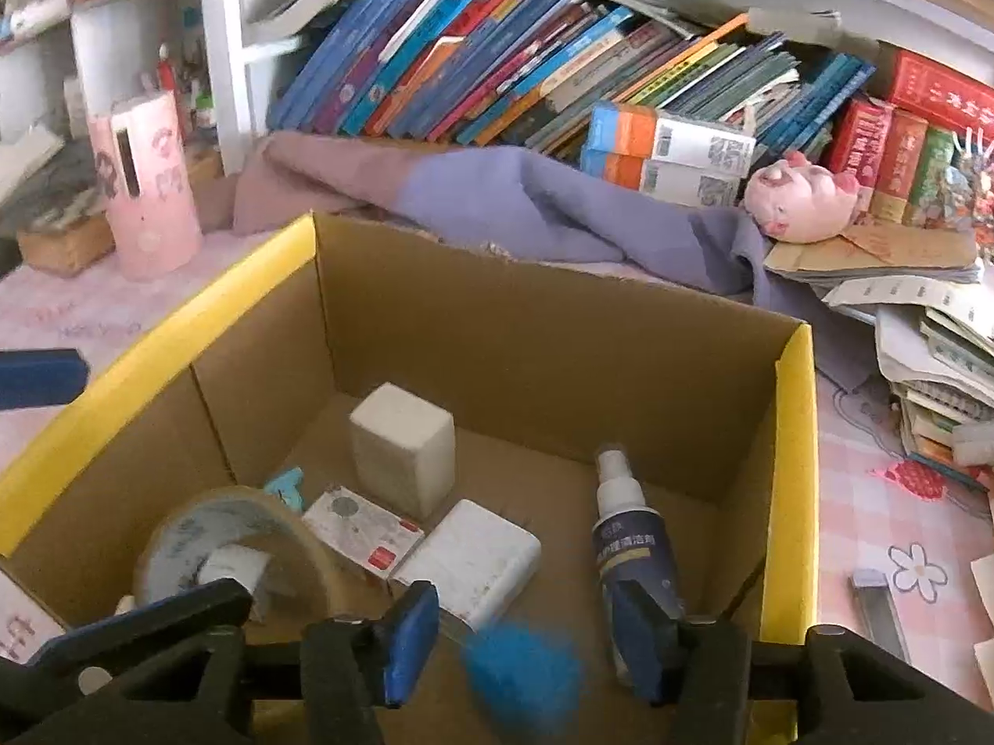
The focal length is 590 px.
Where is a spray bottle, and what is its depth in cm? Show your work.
Location: (632, 537)
Edges: (593, 543), (665, 528)
Span in pixels = √((665 - 593)² + (543 - 528)²) = 74 px
Physical span ≈ 3.2 cm
Distance = focal length × physical span / span in pixels = 590 × 3.2 / 74 = 25.5 cm
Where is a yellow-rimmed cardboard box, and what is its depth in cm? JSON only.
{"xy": [794, 481], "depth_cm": 16.3}
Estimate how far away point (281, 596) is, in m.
0.23
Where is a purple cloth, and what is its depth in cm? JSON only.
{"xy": [541, 199], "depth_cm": 46.7}
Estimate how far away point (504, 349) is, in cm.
27.4
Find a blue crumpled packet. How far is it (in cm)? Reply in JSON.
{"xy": [525, 678], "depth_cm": 21.0}
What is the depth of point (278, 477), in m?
0.29
